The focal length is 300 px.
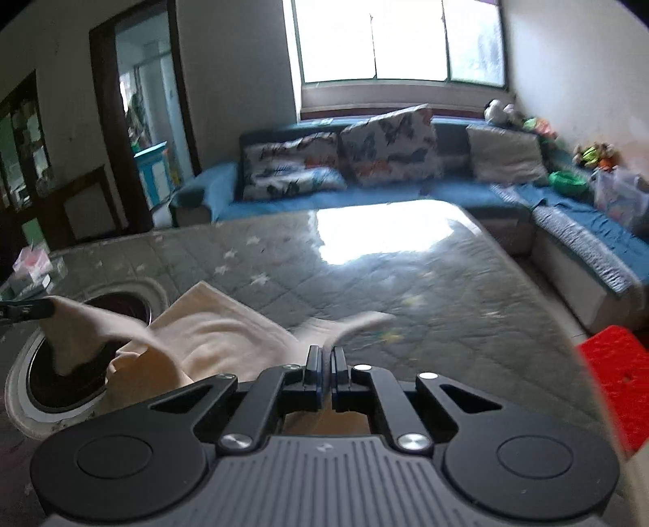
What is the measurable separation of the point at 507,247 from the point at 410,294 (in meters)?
1.448

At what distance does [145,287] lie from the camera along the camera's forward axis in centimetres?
40.9

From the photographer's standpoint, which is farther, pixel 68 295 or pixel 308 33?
pixel 308 33

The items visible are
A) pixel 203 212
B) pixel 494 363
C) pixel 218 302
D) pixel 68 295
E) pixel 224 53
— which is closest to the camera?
pixel 494 363

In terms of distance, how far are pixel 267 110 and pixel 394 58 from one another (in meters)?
1.345

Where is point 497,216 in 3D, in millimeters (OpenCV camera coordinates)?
(895, -339, 1363)

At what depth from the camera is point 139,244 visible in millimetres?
556

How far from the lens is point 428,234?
446 millimetres

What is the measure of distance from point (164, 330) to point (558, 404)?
0.411 meters

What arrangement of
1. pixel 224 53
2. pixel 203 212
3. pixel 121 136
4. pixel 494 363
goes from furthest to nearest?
1. pixel 121 136
2. pixel 224 53
3. pixel 203 212
4. pixel 494 363

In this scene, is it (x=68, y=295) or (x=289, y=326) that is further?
(x=68, y=295)

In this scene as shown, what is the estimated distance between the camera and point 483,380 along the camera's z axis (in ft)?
0.739

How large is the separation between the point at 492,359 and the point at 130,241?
70.0 centimetres

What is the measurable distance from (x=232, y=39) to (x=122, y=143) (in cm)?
125.5

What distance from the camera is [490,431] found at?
5.5 cm

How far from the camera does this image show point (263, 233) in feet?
1.663

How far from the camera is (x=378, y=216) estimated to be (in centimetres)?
51.9

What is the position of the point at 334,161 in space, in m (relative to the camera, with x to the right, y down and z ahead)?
(0.059, -0.753, 1.783)

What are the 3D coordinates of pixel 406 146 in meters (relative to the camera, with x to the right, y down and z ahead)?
(0.505, -0.841, 1.696)

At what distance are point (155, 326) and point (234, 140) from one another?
194.8cm

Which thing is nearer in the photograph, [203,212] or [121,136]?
[203,212]

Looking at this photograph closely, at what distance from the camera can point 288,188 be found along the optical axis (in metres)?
1.616

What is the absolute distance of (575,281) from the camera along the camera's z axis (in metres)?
1.050
